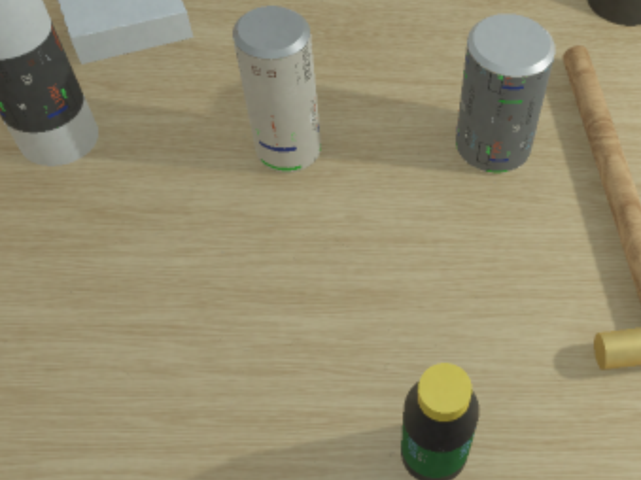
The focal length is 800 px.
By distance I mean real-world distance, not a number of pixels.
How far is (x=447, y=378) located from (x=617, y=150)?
0.299m

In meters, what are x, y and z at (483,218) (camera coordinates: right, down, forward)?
(0.133, -0.018, 0.635)

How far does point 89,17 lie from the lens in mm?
737

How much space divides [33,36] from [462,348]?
365 mm

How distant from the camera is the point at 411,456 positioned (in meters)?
0.498

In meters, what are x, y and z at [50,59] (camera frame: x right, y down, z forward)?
(-0.185, -0.128, 0.614)

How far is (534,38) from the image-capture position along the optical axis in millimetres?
574

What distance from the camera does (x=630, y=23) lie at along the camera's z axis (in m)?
0.747

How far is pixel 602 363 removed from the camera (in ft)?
1.794

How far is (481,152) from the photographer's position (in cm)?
63.8

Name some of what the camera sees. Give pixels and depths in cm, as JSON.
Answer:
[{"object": "bottle", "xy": [439, 424], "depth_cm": 45.1}, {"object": "can", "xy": [502, 91], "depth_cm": 57.4}, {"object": "box", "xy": [123, 16], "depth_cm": 73.7}]

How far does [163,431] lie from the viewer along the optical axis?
1.834ft

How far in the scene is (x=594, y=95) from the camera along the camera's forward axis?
26.32 inches
